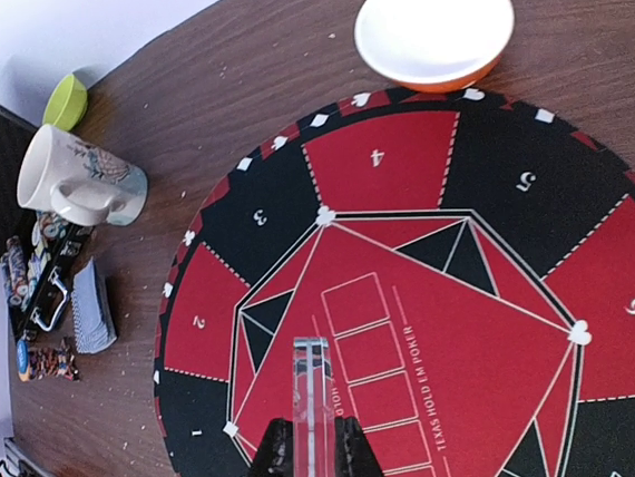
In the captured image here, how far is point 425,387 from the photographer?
239mm

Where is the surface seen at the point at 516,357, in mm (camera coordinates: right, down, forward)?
(129, 77, 215)

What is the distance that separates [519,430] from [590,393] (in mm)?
53

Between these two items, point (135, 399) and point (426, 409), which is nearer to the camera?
point (426, 409)

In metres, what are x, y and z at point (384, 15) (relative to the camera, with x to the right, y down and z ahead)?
(0.054, -0.176, 0.260)

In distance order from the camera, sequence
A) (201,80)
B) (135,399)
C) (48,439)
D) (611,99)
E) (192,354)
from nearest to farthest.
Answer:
(611,99), (192,354), (135,399), (201,80), (48,439)

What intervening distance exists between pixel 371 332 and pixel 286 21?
1.084ft

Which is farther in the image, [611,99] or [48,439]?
[48,439]

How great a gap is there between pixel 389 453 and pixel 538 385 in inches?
4.49

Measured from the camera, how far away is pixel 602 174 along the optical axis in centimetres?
20.5

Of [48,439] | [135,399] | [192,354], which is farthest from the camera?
[48,439]

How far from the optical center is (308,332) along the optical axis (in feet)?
0.941

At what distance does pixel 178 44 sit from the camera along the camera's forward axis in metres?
0.460

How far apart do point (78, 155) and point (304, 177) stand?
0.775 ft

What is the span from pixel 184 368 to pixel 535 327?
30.7 centimetres

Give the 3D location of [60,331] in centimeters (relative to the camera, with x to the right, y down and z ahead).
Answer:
(-39.1, 14.4, 47.4)

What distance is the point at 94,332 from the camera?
1.282ft

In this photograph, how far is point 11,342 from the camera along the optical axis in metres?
0.582

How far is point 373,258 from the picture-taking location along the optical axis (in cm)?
27.4

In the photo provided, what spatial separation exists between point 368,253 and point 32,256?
0.575m

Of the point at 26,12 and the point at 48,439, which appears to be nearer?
the point at 26,12

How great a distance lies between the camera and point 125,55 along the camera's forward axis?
0.528 metres

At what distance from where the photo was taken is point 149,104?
458 millimetres
